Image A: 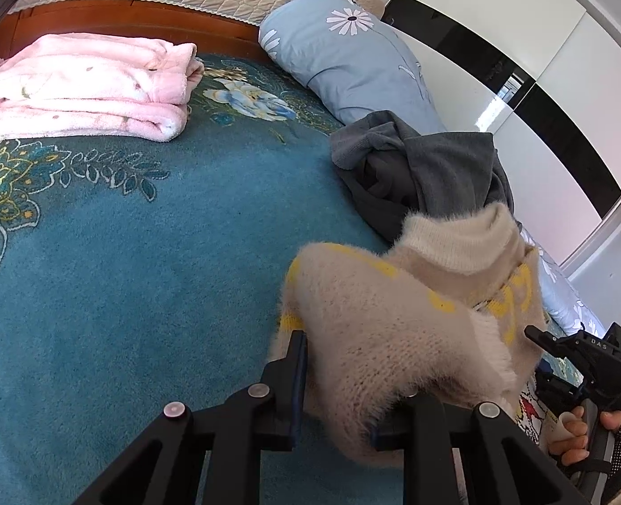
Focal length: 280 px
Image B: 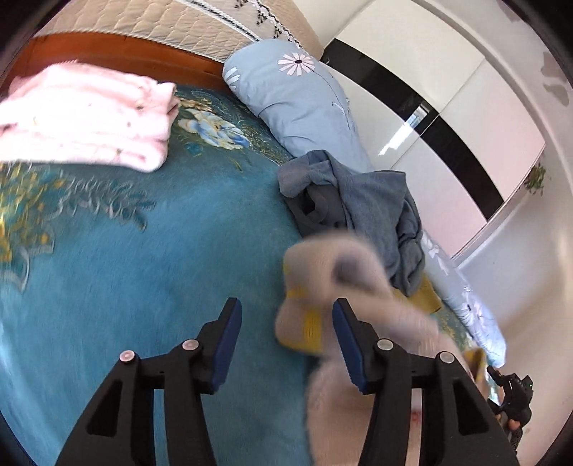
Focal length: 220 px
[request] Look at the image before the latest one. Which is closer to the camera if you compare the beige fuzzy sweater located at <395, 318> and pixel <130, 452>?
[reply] Pixel <130, 452>
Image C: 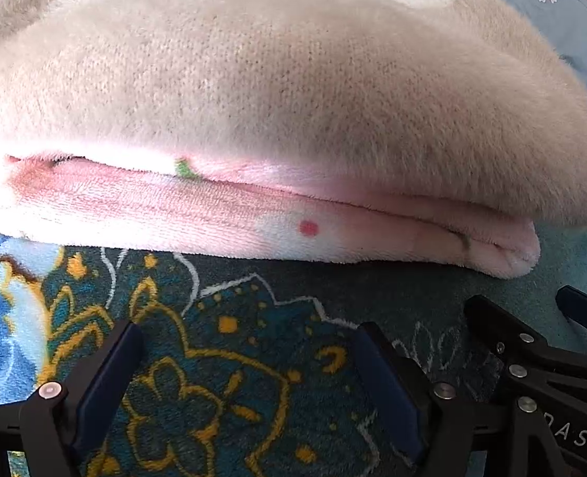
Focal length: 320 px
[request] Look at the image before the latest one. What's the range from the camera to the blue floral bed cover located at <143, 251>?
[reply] 15.6cm
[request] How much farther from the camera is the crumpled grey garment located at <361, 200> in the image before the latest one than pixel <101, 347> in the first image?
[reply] 17.4cm
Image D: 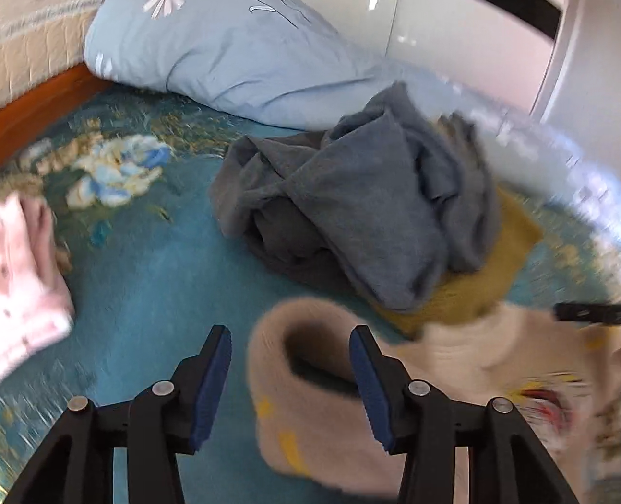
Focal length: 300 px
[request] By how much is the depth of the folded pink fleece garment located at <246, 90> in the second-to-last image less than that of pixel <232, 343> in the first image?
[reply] 6.1cm
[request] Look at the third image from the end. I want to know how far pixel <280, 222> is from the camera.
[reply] 32.5cm
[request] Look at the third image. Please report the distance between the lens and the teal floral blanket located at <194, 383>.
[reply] 8.7cm
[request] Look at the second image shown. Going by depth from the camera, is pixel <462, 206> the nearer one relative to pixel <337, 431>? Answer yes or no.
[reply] No
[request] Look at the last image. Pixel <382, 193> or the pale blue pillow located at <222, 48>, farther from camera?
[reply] The pale blue pillow located at <222, 48>
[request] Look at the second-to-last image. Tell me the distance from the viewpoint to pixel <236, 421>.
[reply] 8.3cm
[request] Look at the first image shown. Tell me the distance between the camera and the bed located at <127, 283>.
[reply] 12.5cm
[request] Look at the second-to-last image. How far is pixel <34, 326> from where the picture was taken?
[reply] 8.1cm
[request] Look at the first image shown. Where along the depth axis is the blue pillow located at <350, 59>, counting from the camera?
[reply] 59.0cm
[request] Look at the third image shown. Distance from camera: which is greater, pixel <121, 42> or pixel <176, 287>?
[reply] Pixel <176, 287>
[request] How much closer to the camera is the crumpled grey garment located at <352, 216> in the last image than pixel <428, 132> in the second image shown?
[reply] 109.3cm
